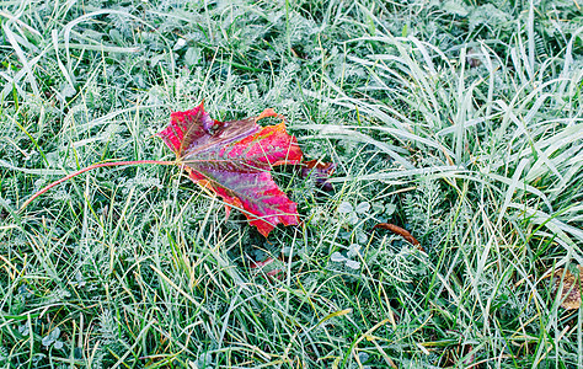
distance the brown leaf fragment at (400,233) and the spot at pixel (517,306)
A rough figure will do.
around 9 cm

Estimate depth: the leaf stem at (90,169). A rough figure will do.
around 42 cm

Distance from the red maple leaf at (236,161) to the leaf stem at (90,169)? A rough figure will do.
around 10 cm

I need to know if the brown leaf fragment at (400,233) is closer than 80 cm to the camera. Yes or no?
yes

distance from camera to the spot at pixel (53,299)? A rough figure will do.
around 39 cm

Next, the distance between the spot at pixel (154,313) and the spot at pixel (53,299). A rough figure will do.
around 7 cm

The red maple leaf at (236,161) — depth? A rough figure will do.
around 42 cm

